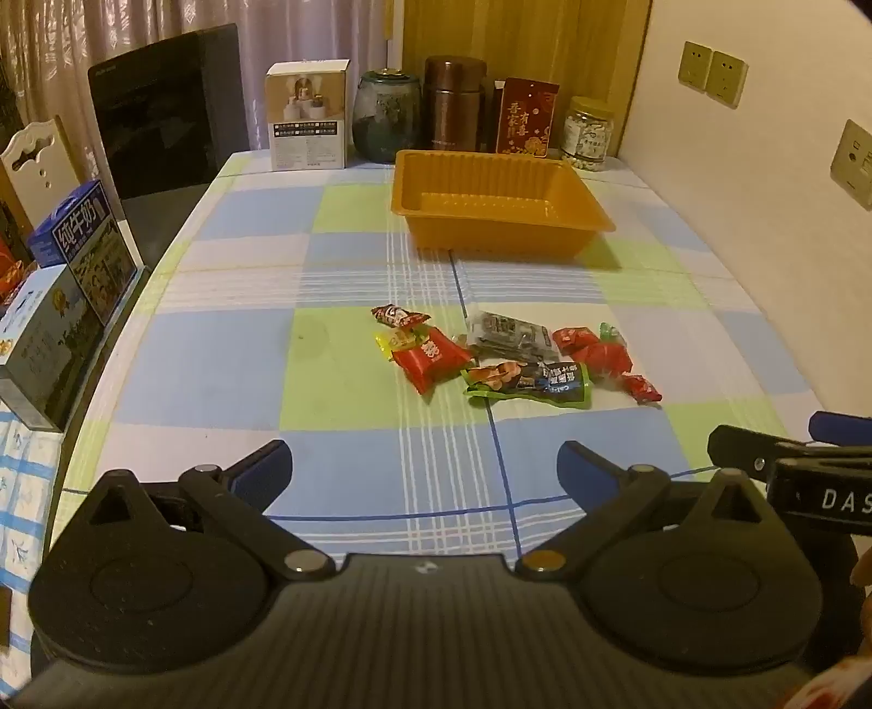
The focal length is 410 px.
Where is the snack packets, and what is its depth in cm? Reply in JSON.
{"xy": [506, 354], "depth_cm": 37.1}
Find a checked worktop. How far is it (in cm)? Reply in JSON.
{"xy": [348, 414], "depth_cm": 32.8}
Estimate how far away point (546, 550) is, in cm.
6.4
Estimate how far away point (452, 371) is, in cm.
36.0
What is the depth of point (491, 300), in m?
0.435
